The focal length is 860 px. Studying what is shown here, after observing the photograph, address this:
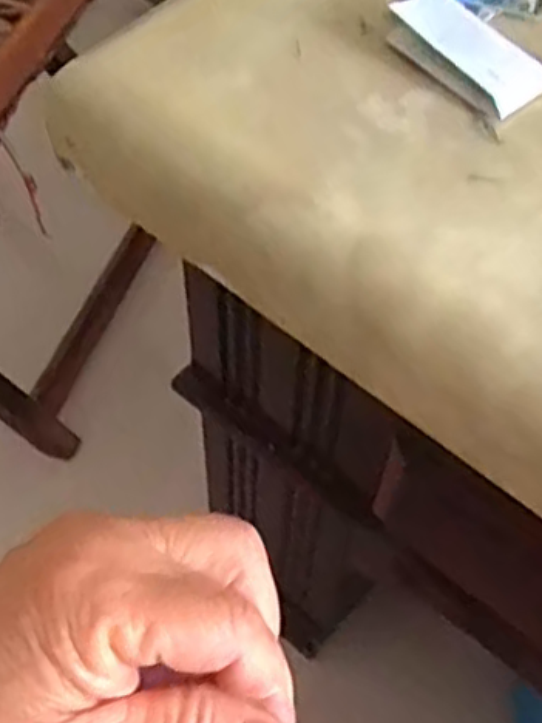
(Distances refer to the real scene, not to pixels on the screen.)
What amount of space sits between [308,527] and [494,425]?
278 millimetres

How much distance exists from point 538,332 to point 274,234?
10.2 cm

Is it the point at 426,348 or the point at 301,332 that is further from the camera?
the point at 301,332

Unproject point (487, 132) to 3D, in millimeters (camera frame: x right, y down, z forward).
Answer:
(83, -88, 335)

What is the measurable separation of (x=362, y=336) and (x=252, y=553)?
0.110m

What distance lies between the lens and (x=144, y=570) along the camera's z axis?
207 mm

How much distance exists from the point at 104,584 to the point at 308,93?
8.67 inches

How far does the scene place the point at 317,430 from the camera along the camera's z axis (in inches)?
18.38

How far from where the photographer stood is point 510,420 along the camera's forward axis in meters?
0.285

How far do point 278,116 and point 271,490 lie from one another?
27.5 cm

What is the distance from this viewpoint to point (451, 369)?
29.4cm

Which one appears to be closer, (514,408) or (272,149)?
(514,408)

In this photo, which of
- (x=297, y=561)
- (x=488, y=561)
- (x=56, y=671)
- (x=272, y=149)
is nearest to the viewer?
(x=56, y=671)

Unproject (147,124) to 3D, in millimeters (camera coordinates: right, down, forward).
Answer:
(-50, -95, 348)

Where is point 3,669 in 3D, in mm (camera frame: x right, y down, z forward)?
(-61, 70, 192)

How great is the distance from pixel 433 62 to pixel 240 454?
28.0 centimetres

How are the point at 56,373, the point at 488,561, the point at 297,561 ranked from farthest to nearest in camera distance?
the point at 56,373
the point at 297,561
the point at 488,561

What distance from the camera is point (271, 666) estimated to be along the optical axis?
0.694 ft

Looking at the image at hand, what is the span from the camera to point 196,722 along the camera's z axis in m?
0.209

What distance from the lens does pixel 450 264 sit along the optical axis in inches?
11.64

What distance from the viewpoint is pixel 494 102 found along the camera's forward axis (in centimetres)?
33.8

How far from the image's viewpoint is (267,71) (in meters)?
0.353
